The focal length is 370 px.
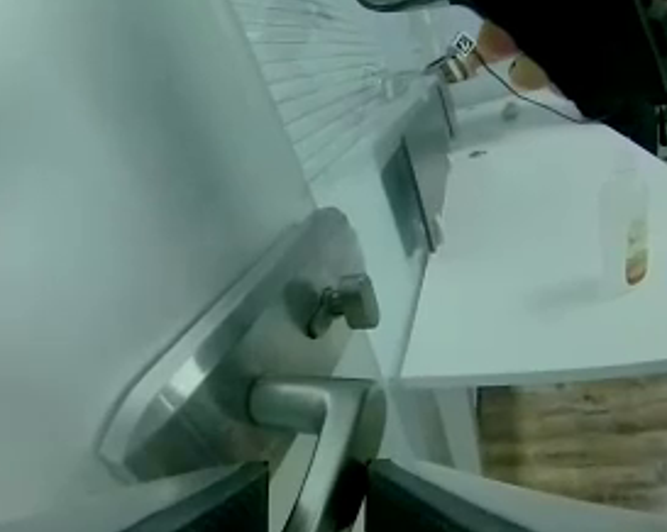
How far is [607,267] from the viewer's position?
0.447 m

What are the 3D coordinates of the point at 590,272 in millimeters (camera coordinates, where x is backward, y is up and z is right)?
(-514, -6, 398)

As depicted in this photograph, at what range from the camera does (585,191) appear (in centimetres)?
74.6

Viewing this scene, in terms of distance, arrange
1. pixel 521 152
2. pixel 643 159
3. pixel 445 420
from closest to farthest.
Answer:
pixel 445 420 → pixel 643 159 → pixel 521 152

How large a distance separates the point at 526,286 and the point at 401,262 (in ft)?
0.684

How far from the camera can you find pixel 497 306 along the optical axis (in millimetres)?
530

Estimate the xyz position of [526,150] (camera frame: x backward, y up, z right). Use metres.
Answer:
(-1.123, 0.383, 0.633)

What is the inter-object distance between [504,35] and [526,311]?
0.452 m

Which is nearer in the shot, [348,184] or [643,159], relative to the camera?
[348,184]

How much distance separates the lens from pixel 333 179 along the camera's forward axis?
0.479m

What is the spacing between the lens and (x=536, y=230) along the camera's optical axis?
26.59 inches

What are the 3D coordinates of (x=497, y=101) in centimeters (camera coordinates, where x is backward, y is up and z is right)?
(-195.8, 95.1, 94.4)

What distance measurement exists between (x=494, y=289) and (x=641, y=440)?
36.52 inches

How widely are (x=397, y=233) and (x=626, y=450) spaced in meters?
1.028

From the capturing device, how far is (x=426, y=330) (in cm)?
54.0

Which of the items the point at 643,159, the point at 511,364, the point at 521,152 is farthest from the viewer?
the point at 521,152

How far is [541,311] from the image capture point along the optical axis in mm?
485

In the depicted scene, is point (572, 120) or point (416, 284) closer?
point (416, 284)

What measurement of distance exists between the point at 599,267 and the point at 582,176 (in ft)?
1.385

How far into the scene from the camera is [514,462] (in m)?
1.027

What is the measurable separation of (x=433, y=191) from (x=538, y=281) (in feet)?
1.059

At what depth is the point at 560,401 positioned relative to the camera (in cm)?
114.4

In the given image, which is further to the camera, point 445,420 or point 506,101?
point 506,101
